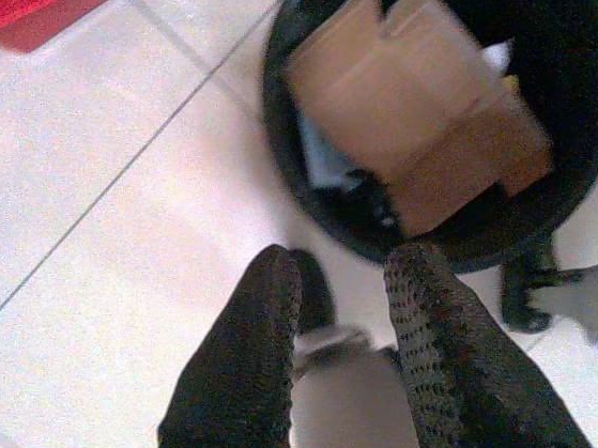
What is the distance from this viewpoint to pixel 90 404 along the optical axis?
0.589 metres

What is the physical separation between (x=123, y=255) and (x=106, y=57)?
9.96 inches

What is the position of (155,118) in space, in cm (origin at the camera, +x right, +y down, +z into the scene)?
(-18.5, -13.6, 56.8)

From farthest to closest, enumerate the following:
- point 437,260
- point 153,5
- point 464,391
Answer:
point 153,5 → point 437,260 → point 464,391

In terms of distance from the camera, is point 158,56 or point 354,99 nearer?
point 354,99

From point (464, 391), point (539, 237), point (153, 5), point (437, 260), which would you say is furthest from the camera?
point (153, 5)

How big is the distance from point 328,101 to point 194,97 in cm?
24.0

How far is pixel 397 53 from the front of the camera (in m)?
0.386

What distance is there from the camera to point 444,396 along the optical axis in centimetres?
6.5

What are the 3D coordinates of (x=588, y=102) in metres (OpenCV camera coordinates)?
(0.236, -0.099, 0.350)

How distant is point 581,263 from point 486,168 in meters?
0.301

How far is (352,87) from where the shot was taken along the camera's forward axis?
0.394 m

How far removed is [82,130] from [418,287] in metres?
0.585

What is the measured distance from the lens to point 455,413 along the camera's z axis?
0.200 ft

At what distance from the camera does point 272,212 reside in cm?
58.0

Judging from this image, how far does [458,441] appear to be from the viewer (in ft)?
0.197

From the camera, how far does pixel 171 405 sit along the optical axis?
2.38 inches

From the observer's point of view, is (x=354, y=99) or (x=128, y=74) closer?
(x=354, y=99)

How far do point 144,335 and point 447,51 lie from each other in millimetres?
496

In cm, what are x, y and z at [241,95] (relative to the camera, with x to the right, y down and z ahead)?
(-7.4, -16.4, 56.6)

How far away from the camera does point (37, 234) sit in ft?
1.883

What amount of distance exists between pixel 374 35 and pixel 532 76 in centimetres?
15.4
